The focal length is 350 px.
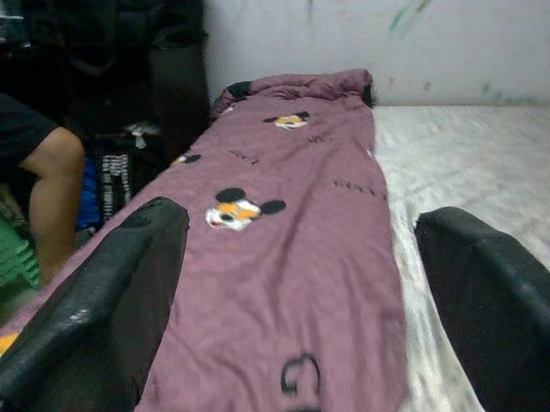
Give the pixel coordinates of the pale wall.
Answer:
(361, 47)

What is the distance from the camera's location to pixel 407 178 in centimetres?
74.4

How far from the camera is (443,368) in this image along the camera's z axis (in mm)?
365

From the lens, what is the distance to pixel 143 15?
89.5cm

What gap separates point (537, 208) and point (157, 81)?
3.229 ft

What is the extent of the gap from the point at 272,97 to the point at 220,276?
87.1 centimetres

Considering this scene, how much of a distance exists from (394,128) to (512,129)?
12.22 inches

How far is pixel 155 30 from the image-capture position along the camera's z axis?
0.927 meters

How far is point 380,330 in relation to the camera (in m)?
0.367

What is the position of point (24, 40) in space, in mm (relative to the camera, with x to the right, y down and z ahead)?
(-798, -508, 1120)

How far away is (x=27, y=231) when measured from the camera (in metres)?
1.058

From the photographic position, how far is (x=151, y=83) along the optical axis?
101.4 centimetres

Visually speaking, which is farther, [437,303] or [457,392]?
[457,392]

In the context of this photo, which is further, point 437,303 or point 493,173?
point 493,173

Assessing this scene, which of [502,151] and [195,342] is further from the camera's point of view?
[502,151]

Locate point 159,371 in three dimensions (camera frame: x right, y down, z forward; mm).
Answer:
(-116, 171, 350)

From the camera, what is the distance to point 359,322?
377 mm

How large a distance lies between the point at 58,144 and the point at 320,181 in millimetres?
673
